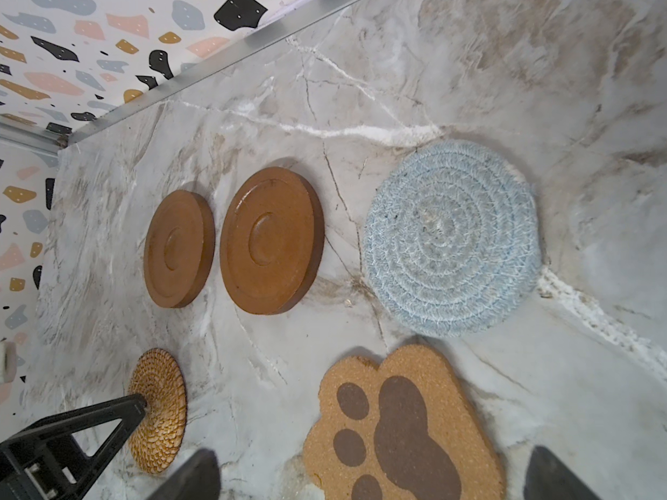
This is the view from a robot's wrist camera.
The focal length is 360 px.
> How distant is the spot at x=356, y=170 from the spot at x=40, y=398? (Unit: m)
Approximately 0.597 m.
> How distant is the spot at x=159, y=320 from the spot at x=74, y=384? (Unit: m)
Approximately 0.212 m.
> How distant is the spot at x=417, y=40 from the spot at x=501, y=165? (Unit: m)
Approximately 0.106 m.
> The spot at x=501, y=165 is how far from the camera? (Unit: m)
Approximately 0.184 m.
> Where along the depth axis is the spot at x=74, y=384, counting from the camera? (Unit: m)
Approximately 0.502 m.
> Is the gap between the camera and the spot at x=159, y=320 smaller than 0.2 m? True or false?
False.
